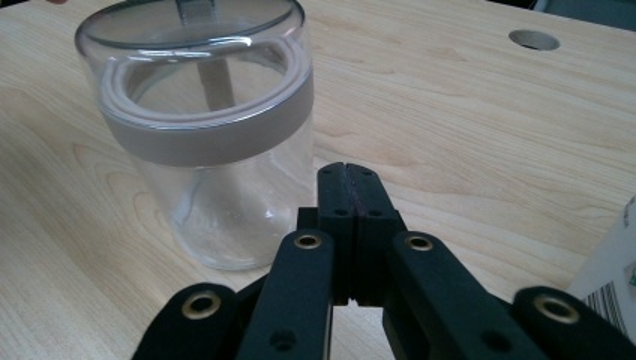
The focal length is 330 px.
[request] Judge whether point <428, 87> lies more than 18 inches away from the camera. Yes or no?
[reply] no
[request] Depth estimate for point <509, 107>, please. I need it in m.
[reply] Around 0.260 meters.
